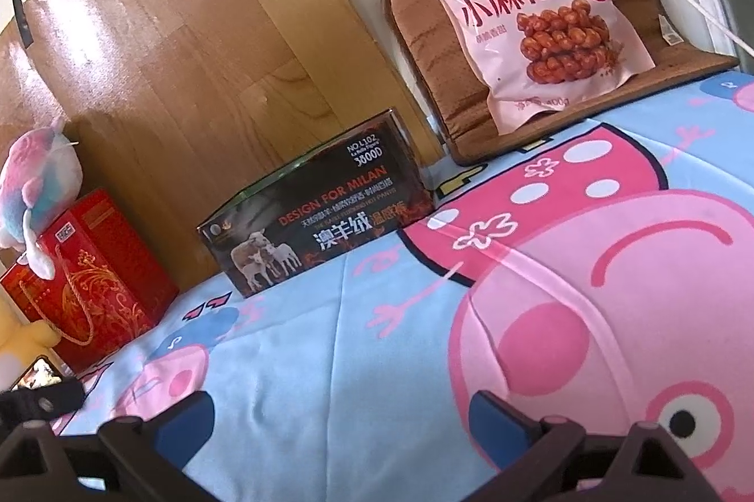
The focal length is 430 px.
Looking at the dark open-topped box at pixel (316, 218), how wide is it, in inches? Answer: 3.4
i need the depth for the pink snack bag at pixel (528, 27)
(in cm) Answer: 31.2
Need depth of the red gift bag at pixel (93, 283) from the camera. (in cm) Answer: 48.1
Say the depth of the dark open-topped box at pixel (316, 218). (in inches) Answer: 13.4
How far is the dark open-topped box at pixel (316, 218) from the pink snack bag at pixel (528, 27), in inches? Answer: 10.7
